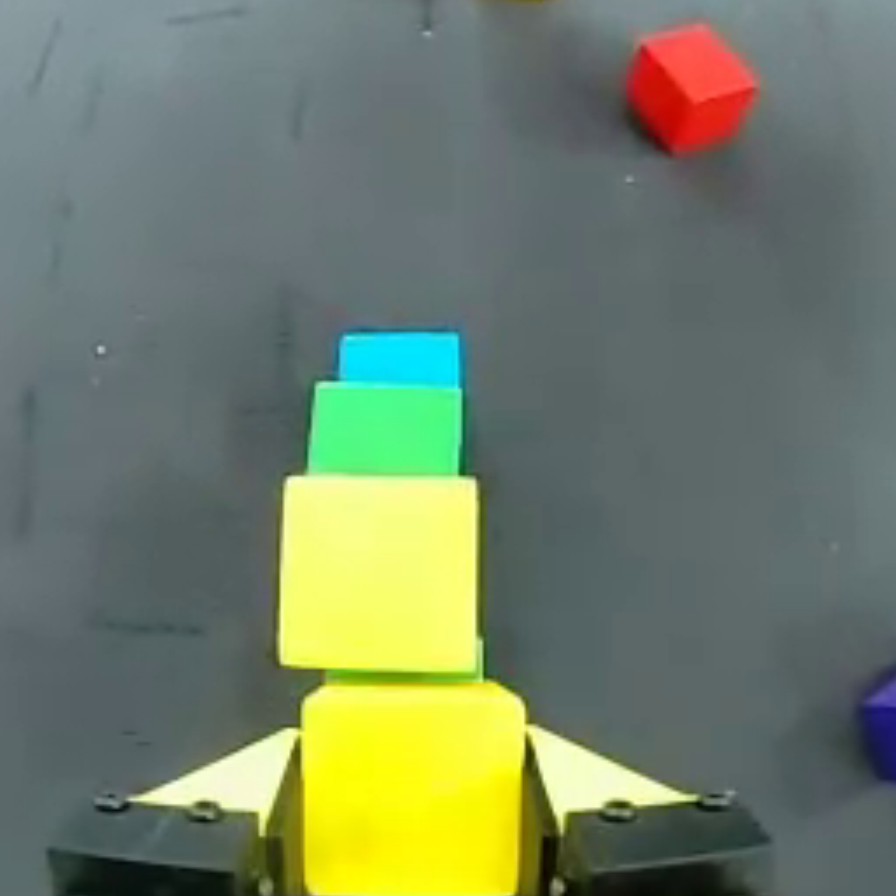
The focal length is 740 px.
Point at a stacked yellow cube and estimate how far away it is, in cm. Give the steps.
Position in the image: (383, 575)
Edge pixels: (283, 572), (479, 577)
Size in pixels = √((479 - 283)² + (577 - 572)²) = 196 px
Physical size ≈ 3.1 cm
Distance = focal length × physical size / size in pixels = 740 × 3.1 / 196 = 11.7 cm
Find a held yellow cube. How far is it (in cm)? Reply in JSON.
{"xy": [411, 806], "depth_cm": 9.5}
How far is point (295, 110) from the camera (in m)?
0.239
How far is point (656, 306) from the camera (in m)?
0.216
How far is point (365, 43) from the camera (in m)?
0.245
